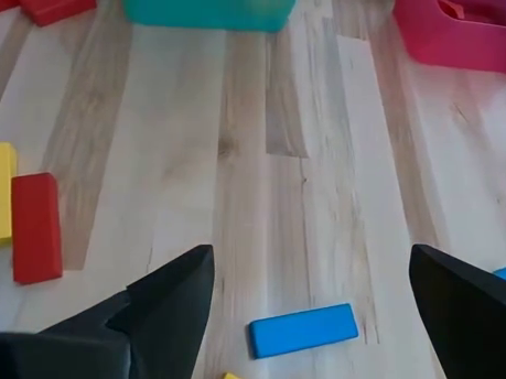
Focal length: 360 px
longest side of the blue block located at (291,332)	7.5 cm
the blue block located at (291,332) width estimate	2.4 cm
